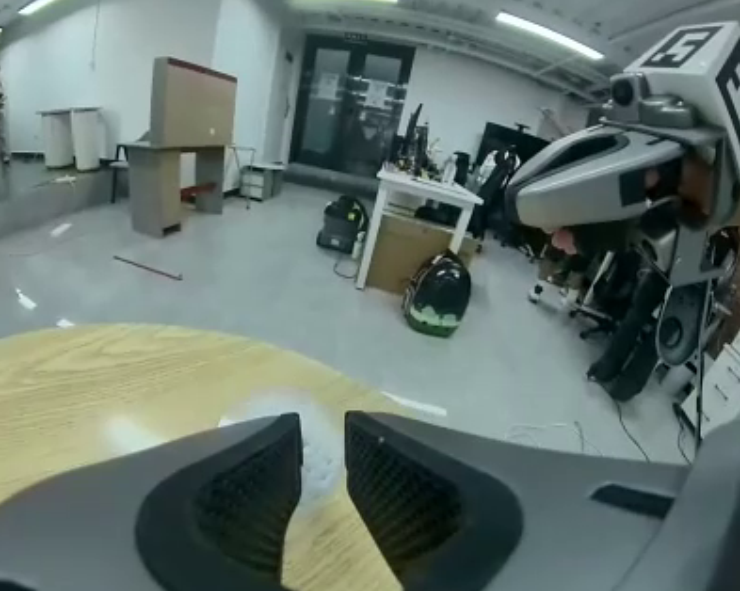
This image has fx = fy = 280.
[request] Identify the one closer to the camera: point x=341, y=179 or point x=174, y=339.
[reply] Point x=174, y=339 is nearer.
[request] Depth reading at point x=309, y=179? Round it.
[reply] 442 cm or so.
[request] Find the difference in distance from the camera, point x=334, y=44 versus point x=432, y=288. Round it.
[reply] It's 205 cm deeper.
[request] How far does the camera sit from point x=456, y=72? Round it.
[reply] That's 367 cm.
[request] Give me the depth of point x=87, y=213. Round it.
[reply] Somewhere near 180 cm.
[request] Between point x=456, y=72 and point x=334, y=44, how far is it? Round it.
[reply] Estimated: 199 cm.
